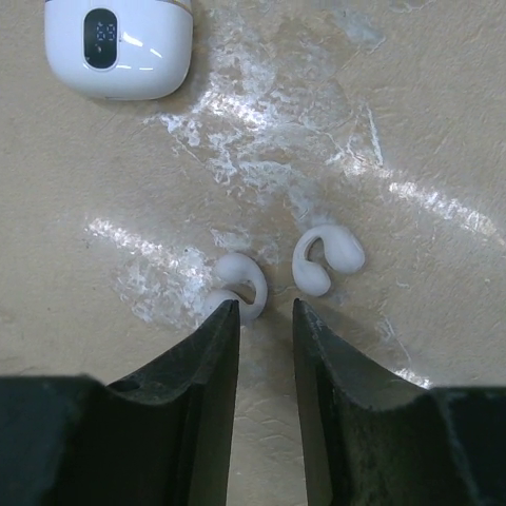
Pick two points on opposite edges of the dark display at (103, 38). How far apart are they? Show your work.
Physical size ≈ 1.1 cm
Opposite edges: (84, 38), (116, 38)
Apparent size = 116 − 84 = 32 px
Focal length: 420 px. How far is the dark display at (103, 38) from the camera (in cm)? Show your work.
Distance = focal length × physical size / apparent size = 420 × 1.1 / 32 = 14.4 cm
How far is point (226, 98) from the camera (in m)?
0.158
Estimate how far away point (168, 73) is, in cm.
14.5
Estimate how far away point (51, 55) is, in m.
0.146
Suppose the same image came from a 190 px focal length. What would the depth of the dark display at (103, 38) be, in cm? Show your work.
Distance = focal length × physical size / apparent size = 190 × 1.1 / 32 = 6.5 cm
